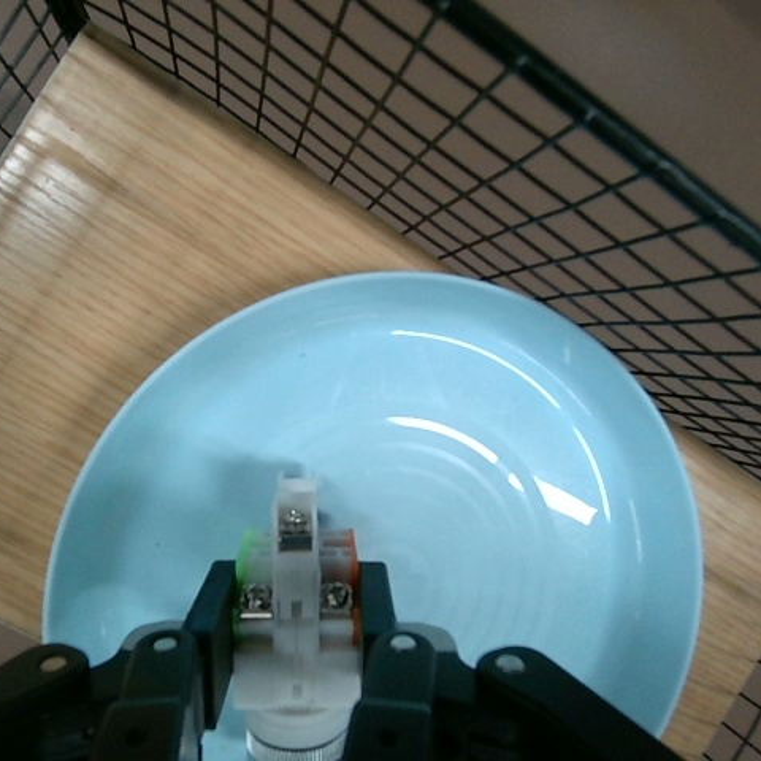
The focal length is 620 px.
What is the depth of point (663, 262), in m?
0.360
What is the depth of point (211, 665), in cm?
12.7
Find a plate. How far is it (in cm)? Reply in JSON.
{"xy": [498, 463], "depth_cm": 18.3}
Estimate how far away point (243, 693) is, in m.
0.136
